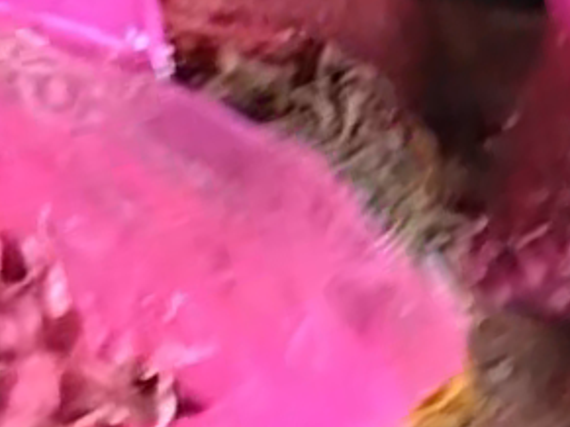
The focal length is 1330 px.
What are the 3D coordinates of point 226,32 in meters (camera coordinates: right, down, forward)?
(-0.063, -0.197, 1.453)

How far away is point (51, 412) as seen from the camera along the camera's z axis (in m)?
0.55

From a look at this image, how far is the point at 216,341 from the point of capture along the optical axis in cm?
62.9

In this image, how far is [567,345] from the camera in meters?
1.30

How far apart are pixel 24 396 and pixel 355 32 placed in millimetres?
1077

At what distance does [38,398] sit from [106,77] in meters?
0.80

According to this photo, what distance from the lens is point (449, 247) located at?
1347mm

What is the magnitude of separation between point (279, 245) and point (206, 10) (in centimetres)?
94.2

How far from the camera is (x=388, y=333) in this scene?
0.45 meters

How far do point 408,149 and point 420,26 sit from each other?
26.4 centimetres

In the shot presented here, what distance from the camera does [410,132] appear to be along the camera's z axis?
1.44m

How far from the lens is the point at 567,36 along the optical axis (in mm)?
1308

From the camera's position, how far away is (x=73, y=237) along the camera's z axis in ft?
3.61

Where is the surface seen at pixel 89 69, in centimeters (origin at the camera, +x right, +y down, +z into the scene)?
(-18.3, -13.6, 127.9)

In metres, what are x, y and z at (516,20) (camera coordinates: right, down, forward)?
(0.281, -0.236, 1.594)

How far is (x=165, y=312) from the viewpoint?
62.6 centimetres
